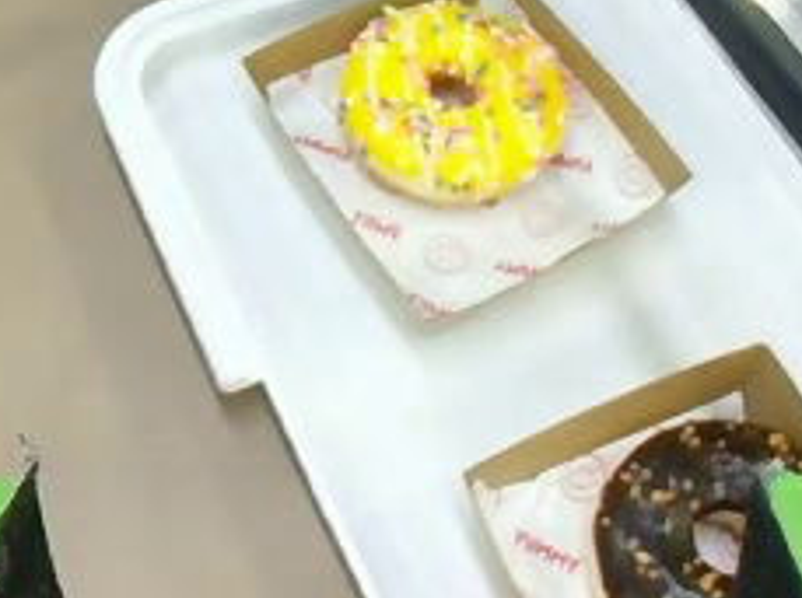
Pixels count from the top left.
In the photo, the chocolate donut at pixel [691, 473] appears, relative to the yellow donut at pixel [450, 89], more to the right.
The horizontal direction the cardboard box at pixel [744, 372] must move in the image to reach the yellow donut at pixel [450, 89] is left.
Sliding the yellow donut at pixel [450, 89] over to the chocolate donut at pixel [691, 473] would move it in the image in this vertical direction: down.
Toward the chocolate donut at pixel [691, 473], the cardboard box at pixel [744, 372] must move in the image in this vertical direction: down.
